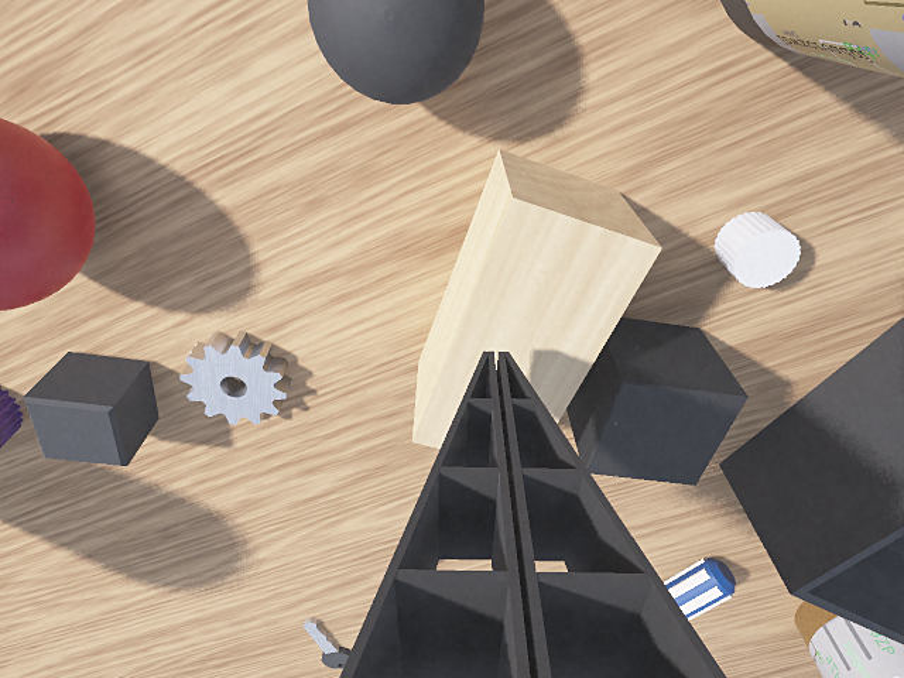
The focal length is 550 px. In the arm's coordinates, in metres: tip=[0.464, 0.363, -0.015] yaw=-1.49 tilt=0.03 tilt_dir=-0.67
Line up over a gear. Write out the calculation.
Gear: pixel (239, 363)
Spot straight below the gripper: (491, 347)
Gap right in the image ≈ -0.086 m
Gap up in the image ≈ -0.030 m
Image right, in the arm's axes = (cos(yaw), sin(yaw)) = (cos(-1.49), sin(-1.49)) = (0.081, -0.997)
Image up, in the arm's axes = (-sin(yaw), cos(yaw)) = (0.997, 0.081)
Move = gap right × image right + gap up × image up = -0.086 × (0.081, -0.997) + (-0.030) × (0.997, 0.081) = (-0.037, 0.083) m
Goal = tip + move = (0.464, 0.363) + (-0.037, 0.083) = (0.427, 0.446) m
Distance to move = √((-0.037)² + 0.083²) = 0.091 m
Lined up to begin with (within 0.02 m)? 0.091 ≥ 0.02, so no
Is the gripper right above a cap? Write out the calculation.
Cap: pixel (757, 249)
Spot straight below the gripper: (491, 347)
Gap right in the image ≈ 0.081 m
Gap up in the image ≈ 0.017 m
Image right, in the arm's axes = (cos(yaw), sin(yaw)) = (cos(-1.49), sin(-1.49)) = (0.081, -0.997)
Image up, in the arm's axes = (-sin(yaw), cos(yaw)) = (0.997, 0.081)
Move = gap right × image right + gap up × image up = 0.081 × (0.081, -0.997) + 0.017 × (0.997, 0.081) = (0.024, -0.079) m
Goal = tip + move = (0.464, 0.363) + (0.024, -0.079) = (0.488, 0.284) m
Distance to move = √(0.024² + (-0.079)²) = 0.083 m
Lined up (within 0.02 m)? 0.083 ≥ 0.02, so no
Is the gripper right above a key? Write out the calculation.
Key: pixel (326, 644)
Spot straight below the gripper: (491, 347)
Gap right in the image ≈ -0.080 m
Gap up in the image ≈ -0.233 m
Image right, in the arm's axes = (cos(yaw), sin(yaw)) = (cos(-1.49), sin(-1.49)) = (0.081, -0.997)
Image up, in the arm's axes = (-sin(yaw), cos(yaw)) = (0.997, 0.081)
Move = gap right × image right + gap up × image up = -0.080 × (0.081, -0.997) + (-0.233) × (0.997, 0.081) = (-0.239, 0.061) m
Goal = tip + move = (0.464, 0.363) + (-0.239, 0.061) = (0.225, 0.424) m
Distance to move = √((-0.239)² + 0.061²) = 0.247 m
Lined up (within 0.02 m)? 0.247 ≥ 0.02, so no
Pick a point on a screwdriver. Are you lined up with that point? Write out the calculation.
Screwdriver: pixel (701, 586)
Spot straight below the gripper: (491, 347)
Gap right in the image ≈ 0.110 m
Gap up in the image ≈ -0.158 m
Image right, in the arm's axes = (cos(yaw), sin(yaw)) = (cos(-1.49), sin(-1.49)) = (0.081, -0.997)
Image up, in the arm's axes = (-sin(yaw), cos(yaw)) = (0.997, 0.081)
Move = gap right × image right + gap up × image up = 0.110 × (0.081, -0.997) + (-0.158) × (0.997, 0.081) = (-0.149, -0.122) m
Goal = tip + move = (0.464, 0.363) + (-0.149, -0.122) = (0.315, 0.241) m
Distance to move = √((-0.149)² + (-0.122)²) = 0.193 m
Lined up (within 0.02 m)? 0.193 ≥ 0.02, so no
